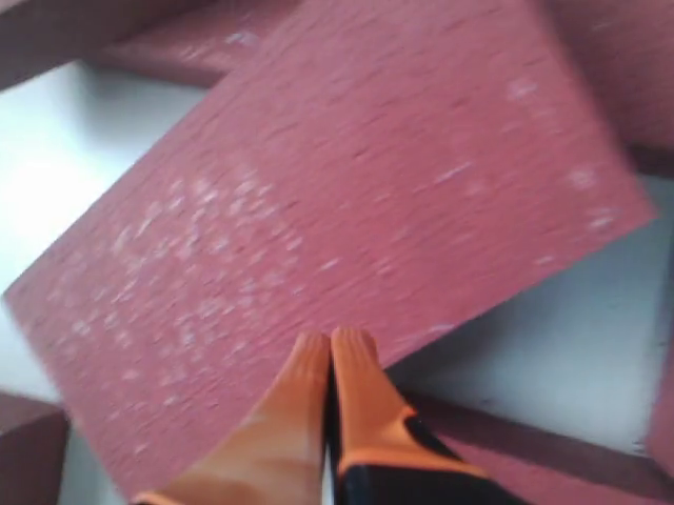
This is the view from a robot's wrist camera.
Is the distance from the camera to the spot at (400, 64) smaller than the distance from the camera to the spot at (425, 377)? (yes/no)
Yes
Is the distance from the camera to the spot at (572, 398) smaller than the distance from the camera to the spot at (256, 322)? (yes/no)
No
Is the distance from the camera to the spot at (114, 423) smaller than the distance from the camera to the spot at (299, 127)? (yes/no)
No
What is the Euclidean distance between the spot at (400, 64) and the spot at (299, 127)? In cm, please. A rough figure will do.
Approximately 4cm.
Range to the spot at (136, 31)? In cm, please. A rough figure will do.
I'd say 25cm.
